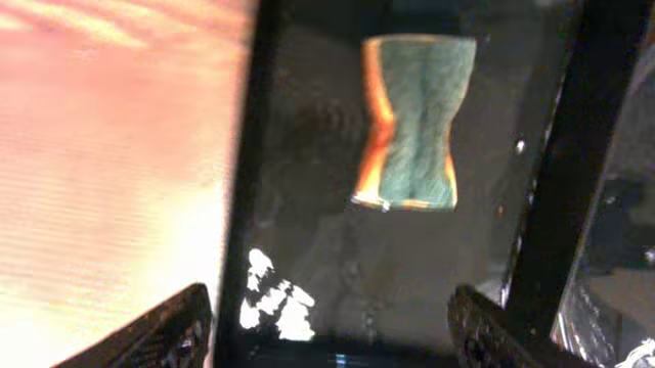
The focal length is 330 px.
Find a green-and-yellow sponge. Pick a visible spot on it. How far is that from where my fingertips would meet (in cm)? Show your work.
Where the fingertips would meet: at (327, 302), depth ≈ 9.5 cm
Green-and-yellow sponge: at (415, 123), depth ≈ 16.7 cm
Ahead = object depth - fingertip depth = 16.7 - 9.5 = 7.2 cm
Right of the fingertips ≈ 4.3 cm
Down from the fingertips ≈ -6.5 cm
Total distance = √(ahead² + right² + down²) = √(7.2² + 4.3² + (-6.5)²) = 10.6 cm
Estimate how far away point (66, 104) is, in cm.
18.2
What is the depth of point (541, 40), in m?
0.191
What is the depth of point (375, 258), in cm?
20.9
